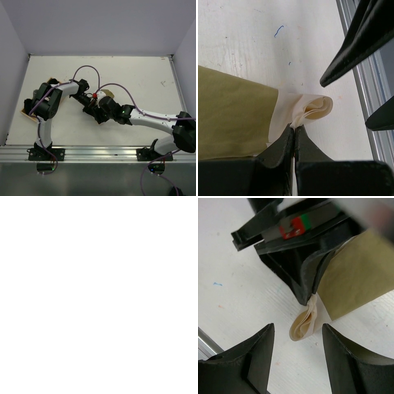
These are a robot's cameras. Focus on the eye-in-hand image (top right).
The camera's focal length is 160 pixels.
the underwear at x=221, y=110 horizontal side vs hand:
left
